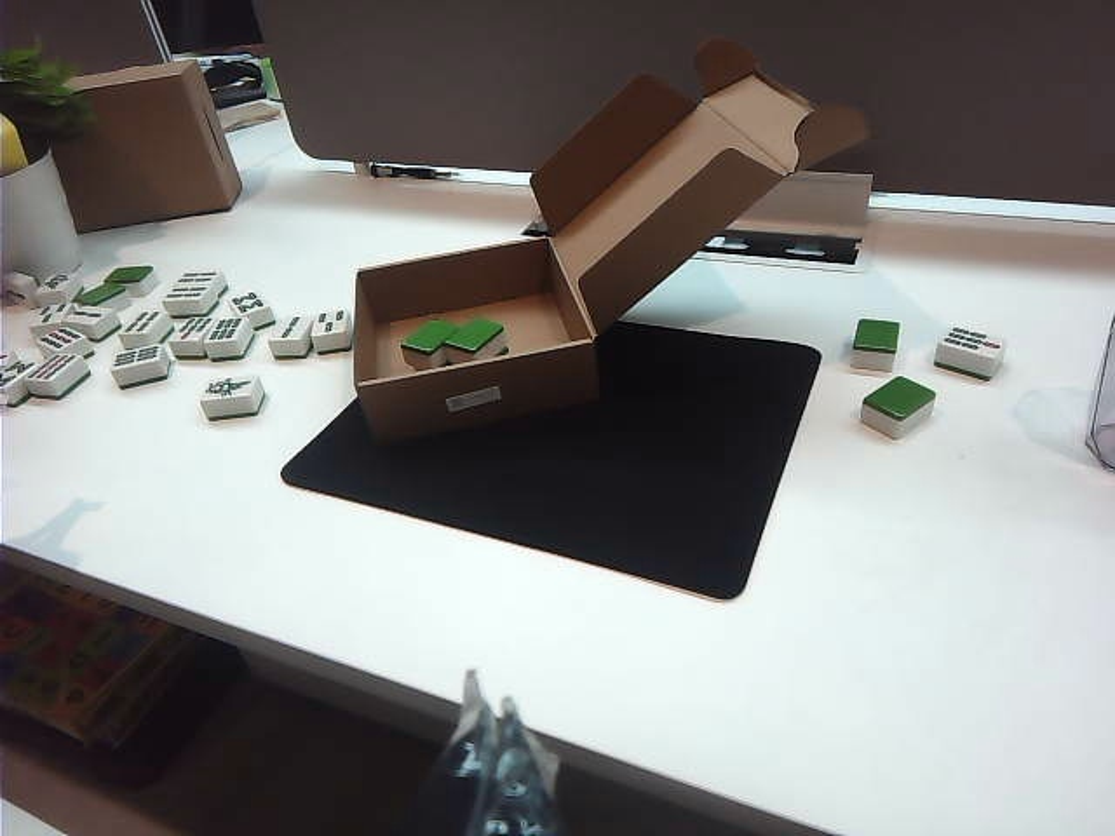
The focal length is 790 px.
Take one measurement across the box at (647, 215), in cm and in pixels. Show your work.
Physical size ≈ 42.0 cm
Endpoints: (364, 412), (809, 103)
Size in the image = √((809 − 364)² + (412 − 103)²) = 542 px
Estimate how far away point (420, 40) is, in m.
0.959
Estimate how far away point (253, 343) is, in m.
0.785
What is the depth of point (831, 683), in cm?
43.1
